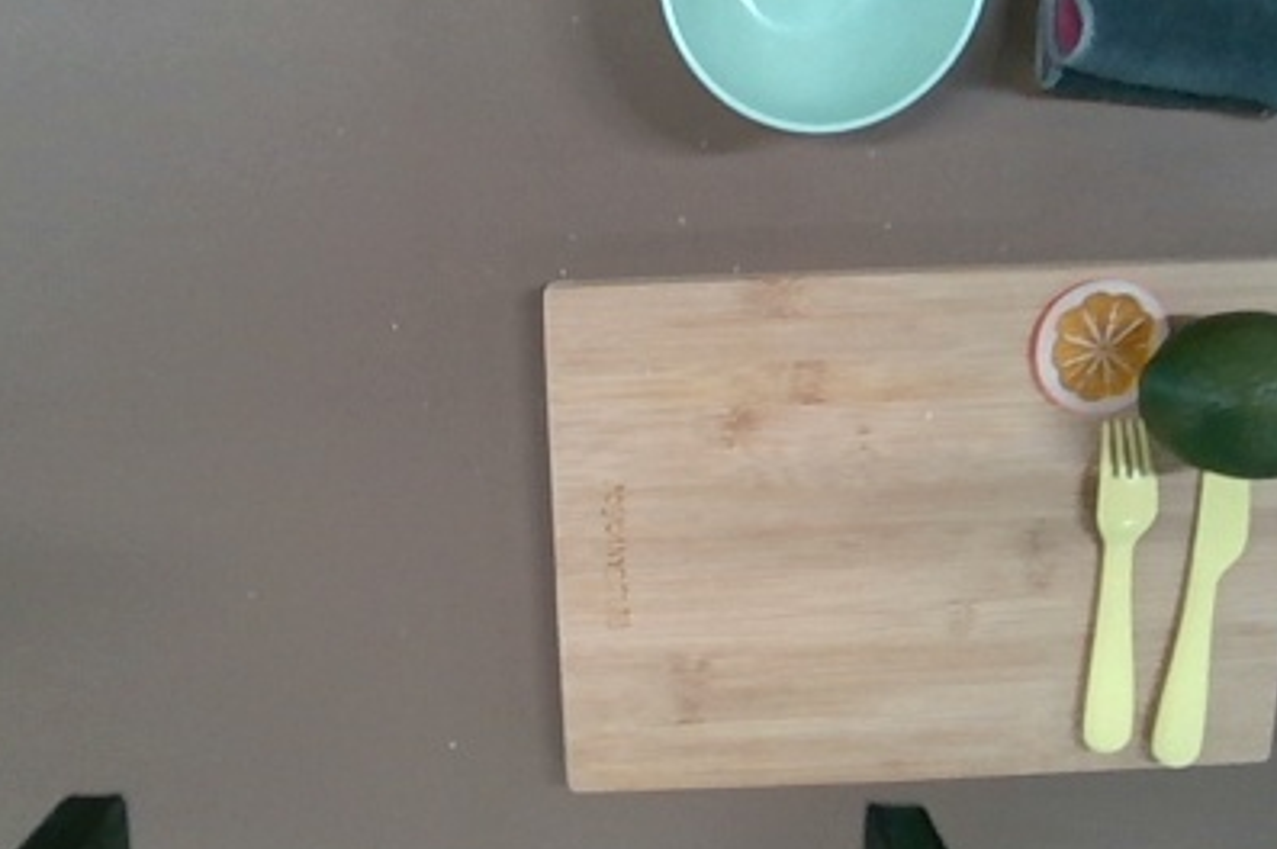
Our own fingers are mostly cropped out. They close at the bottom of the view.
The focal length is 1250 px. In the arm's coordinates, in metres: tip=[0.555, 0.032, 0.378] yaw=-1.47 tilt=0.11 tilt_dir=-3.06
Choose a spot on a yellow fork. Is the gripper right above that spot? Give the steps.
Yellow fork: pixel (1130, 496)
Where the gripper would land: (555, 328)
Offset right in the image ≈ 0.245 m
Offset up in the image ≈ -0.075 m
Image right, in the arm's axes = (cos(yaw), sin(yaw)) = (cos(-1.47), sin(-1.47)) = (0.101, -0.995)
Image up, in the arm's axes = (-sin(yaw), cos(yaw)) = (0.995, 0.101)
Move = offset right * image right + offset up * image up = 0.245 * (0.101, -0.995) + (-0.075) * (0.995, 0.101) = (-0.050, -0.251) m
Target = tip + move = (0.555, 0.032) + (-0.050, -0.251) = (0.505, -0.219) m
Length of the move = sqrt((-0.050)^2 + (-0.251)^2) = 0.256 m
Lined up (within 0.02 m)? 0.256 >= 0.02, so no
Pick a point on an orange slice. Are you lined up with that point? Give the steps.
Orange slice: pixel (1101, 329)
Where the gripper would land: (555, 328)
Offset right in the image ≈ 0.228 m
Offset up in the image ≈ -0.003 m
Image right, in the arm's axes = (cos(yaw), sin(yaw)) = (cos(-1.47), sin(-1.47)) = (0.101, -0.995)
Image up, in the arm's axes = (-sin(yaw), cos(yaw)) = (0.995, 0.101)
Move = offset right * image right + offset up * image up = 0.228 * (0.101, -0.995) + (-0.003) * (0.995, 0.101) = (0.020, -0.227) m
Target = tip + move = (0.555, 0.032) + (0.020, -0.227) = (0.575, -0.195) m
Length of the move = sqrt(0.020^2 + (-0.227)^2) = 0.228 m
Lined up (within 0.02 m)? 0.228 >= 0.02, so no
